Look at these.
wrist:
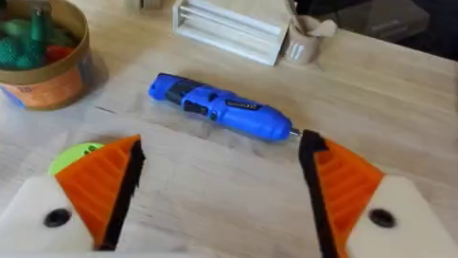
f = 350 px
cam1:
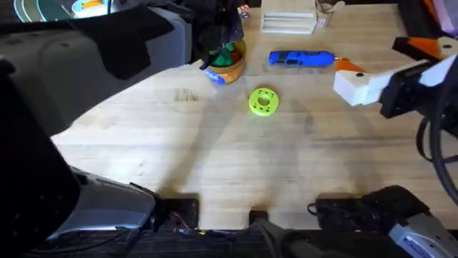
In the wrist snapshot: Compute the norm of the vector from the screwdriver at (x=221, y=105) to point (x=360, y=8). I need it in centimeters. 148.6 centimeters.
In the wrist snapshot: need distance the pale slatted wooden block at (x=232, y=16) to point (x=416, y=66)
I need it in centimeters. 33.5 centimeters.
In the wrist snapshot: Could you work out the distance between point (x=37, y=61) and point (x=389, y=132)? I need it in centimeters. 50.4 centimeters.
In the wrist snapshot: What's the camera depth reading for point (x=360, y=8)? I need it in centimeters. 169.2 centimeters.
